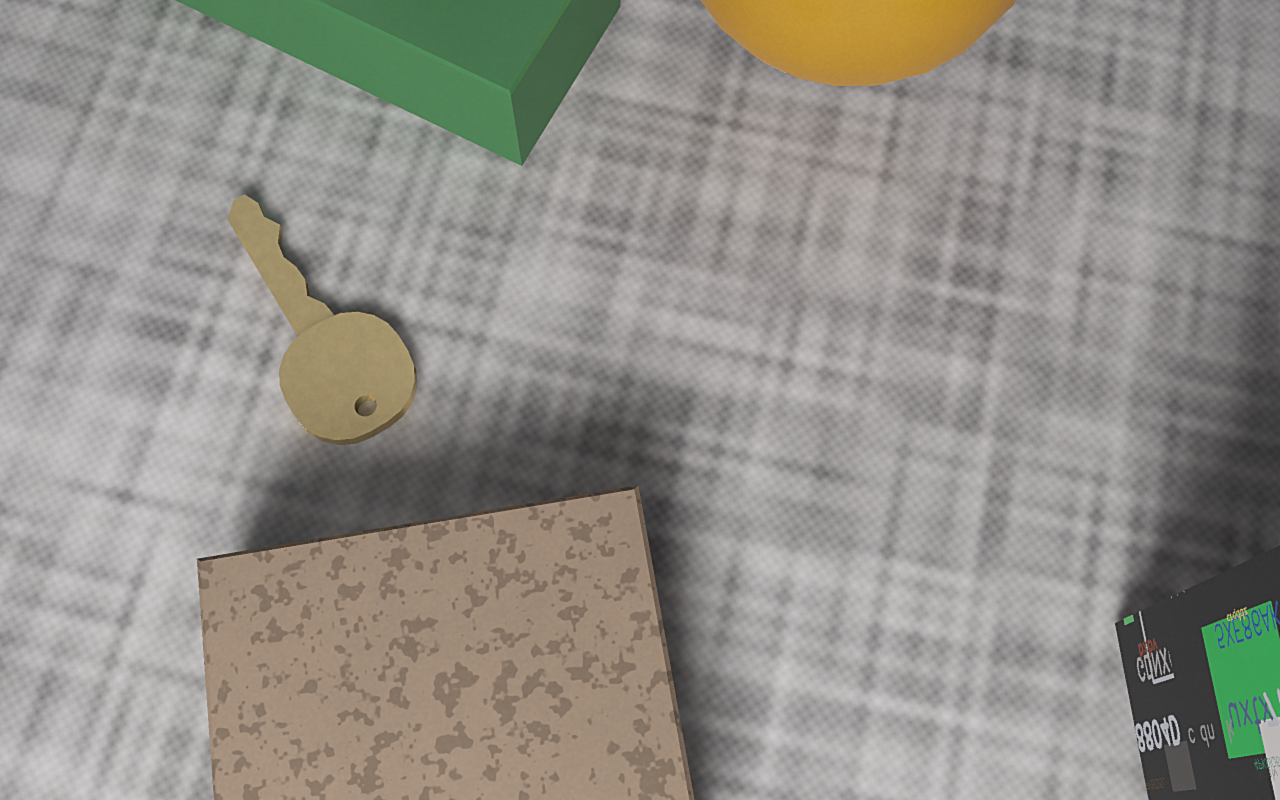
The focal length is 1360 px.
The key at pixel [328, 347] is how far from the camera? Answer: 9.7 inches.
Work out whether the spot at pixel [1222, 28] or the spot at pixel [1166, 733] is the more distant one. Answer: The spot at pixel [1222, 28].
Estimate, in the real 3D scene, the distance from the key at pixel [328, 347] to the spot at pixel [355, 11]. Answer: 2.4 inches.
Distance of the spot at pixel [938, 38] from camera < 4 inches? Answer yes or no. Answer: No.
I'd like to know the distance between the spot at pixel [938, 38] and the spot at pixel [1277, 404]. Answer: 3.6 inches.
